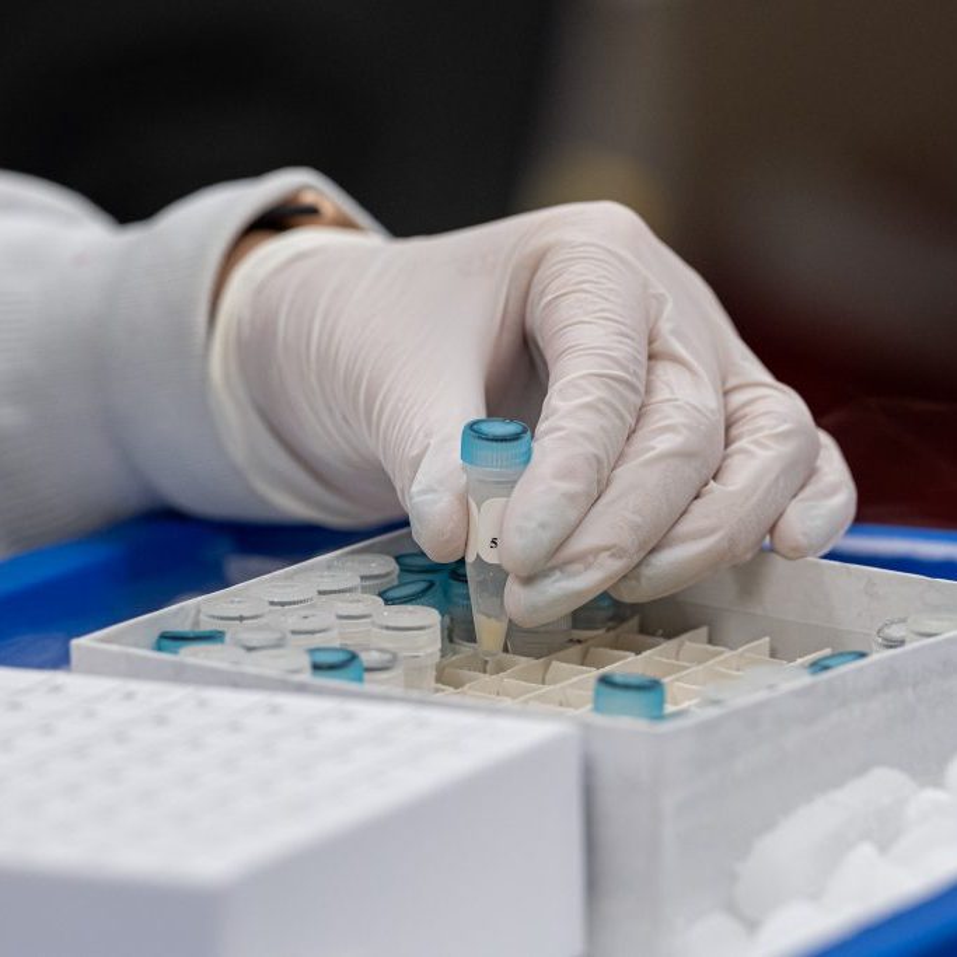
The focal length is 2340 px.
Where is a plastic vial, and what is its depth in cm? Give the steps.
Pixel: (486, 514)
Edges: (486, 657), (495, 419)
Size in the image = √((495 − 486)² + (657 − 419)²) = 238 px
Physical size ≈ 4.5 cm
Depth = focal length × physical size / size in the image = 2340 × 4.5 / 238 = 44.2 cm
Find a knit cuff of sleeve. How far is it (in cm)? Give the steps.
Pixel: (182, 343)
Edges: (163, 500), (213, 187)
Size in the image = √((213 − 163)² + (500 − 187)²) = 317 px
Physical size ≈ 8.4 cm
Depth = focal length × physical size / size in the image = 2340 × 8.4 / 317 = 62.0 cm
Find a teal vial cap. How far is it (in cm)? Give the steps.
Pixel: (629, 695)
Edges: (594, 691), (663, 701)
Size in the image = √((663 − 594)² + (701 − 691)²) = 70 px
Physical size ≈ 1.1 cm
Depth = focal length × physical size / size in the image = 2340 × 1.1 / 70 = 36.8 cm
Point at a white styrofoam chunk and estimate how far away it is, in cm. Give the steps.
Pixel: (820, 840)
Edges: (734, 903), (907, 775)
Size in the image = √((907 − 734)² + (903 − 775)²) = 215 px
Physical size ≈ 3.4 cm
Depth = focal length × physical size / size in the image = 2340 × 3.4 / 215 = 37.0 cm
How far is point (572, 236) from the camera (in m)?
0.518
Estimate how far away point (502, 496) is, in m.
0.444
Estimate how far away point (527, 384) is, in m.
0.528
